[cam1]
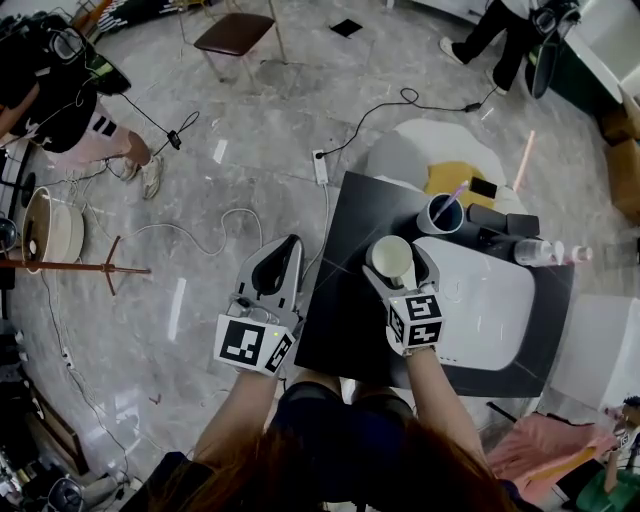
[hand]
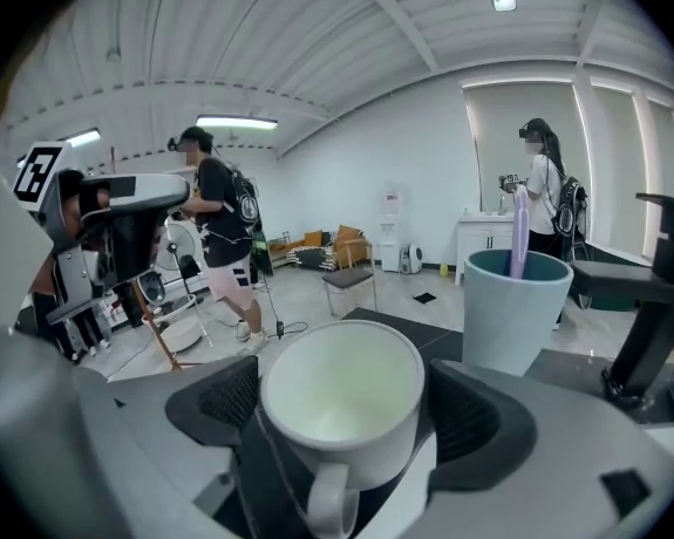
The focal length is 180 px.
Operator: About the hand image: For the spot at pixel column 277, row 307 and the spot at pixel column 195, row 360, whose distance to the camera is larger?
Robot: spot at pixel column 277, row 307
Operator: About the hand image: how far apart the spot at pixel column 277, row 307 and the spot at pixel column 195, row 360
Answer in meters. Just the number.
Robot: 1.21
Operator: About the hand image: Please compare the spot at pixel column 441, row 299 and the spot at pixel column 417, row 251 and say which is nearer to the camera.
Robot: spot at pixel column 441, row 299
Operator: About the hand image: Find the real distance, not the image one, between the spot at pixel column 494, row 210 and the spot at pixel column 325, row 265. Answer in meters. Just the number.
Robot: 2.94
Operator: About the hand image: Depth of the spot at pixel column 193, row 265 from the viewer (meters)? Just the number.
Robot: 3.02
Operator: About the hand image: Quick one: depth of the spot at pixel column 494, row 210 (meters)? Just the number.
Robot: 1.90
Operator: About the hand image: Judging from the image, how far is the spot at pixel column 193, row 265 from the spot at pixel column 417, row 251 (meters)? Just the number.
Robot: 4.16
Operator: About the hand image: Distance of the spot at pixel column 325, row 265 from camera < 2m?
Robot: nope
